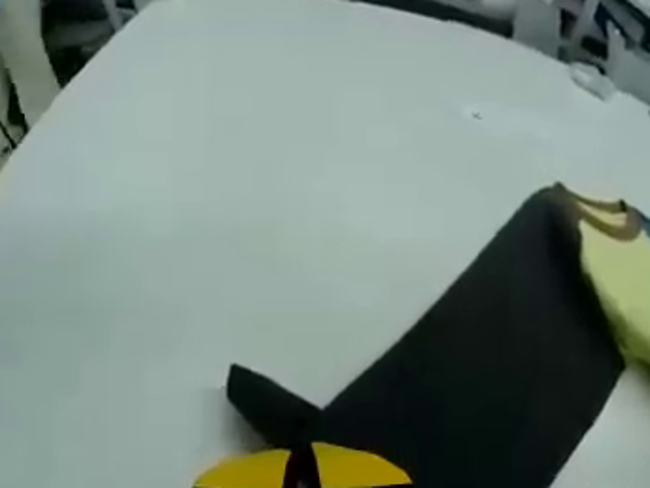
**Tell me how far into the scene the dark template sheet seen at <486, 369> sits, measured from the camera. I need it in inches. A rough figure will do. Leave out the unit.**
8

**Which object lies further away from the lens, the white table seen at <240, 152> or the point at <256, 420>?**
white table seen at <240, 152>

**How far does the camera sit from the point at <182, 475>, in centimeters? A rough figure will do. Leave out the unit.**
15

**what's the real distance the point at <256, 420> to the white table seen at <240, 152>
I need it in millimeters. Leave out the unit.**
223

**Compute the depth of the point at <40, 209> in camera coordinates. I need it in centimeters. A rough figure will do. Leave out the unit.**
23

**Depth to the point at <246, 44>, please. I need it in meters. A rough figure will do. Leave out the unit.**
0.50

